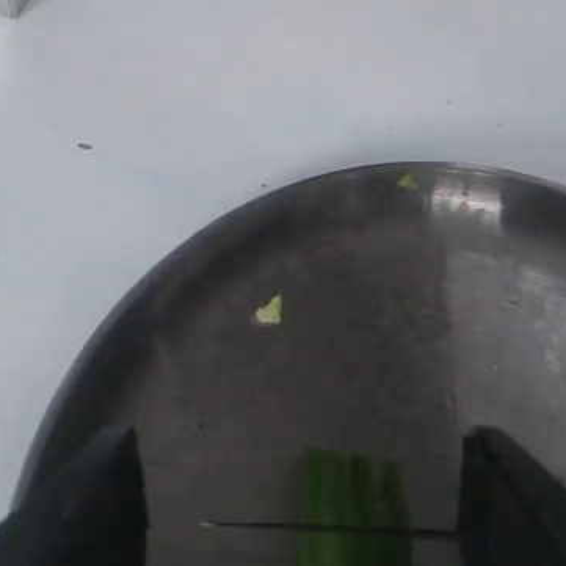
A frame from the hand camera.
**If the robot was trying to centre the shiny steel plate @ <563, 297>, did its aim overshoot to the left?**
Yes.

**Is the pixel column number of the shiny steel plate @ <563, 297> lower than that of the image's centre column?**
No.

